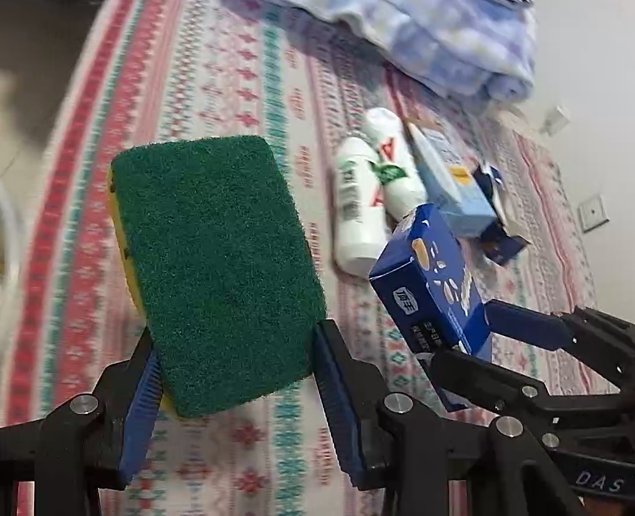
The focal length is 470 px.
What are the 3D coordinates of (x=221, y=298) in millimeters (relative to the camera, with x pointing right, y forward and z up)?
(-24, 101, -10)

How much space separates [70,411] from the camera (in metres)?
0.062

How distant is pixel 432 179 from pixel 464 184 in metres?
0.033

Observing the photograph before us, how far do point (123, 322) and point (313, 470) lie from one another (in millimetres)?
146

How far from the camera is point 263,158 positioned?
0.378 ft

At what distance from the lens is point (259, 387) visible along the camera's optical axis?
101 mm

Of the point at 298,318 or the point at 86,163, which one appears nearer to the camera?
the point at 298,318

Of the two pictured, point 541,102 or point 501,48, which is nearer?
point 501,48

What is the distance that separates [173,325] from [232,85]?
269 millimetres

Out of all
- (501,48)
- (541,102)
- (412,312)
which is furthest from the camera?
(541,102)

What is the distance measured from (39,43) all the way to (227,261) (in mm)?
798

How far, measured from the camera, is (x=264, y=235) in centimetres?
11.0

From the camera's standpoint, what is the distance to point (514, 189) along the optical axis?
0.558m

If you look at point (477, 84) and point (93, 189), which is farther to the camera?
point (477, 84)

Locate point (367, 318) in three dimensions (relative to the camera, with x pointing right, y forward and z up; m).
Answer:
(0.038, 0.296, -0.045)

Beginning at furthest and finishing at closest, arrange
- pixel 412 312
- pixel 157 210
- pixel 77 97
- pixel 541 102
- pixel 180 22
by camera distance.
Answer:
pixel 541 102
pixel 180 22
pixel 77 97
pixel 412 312
pixel 157 210

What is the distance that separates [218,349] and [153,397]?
0.021 meters

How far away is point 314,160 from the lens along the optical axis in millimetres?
328

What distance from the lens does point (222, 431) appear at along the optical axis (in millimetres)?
205

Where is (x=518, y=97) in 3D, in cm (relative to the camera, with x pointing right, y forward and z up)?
(27.5, 45.1, 20.2)

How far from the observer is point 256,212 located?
0.110m

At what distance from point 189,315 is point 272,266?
0.026 metres

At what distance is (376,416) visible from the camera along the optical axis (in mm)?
75
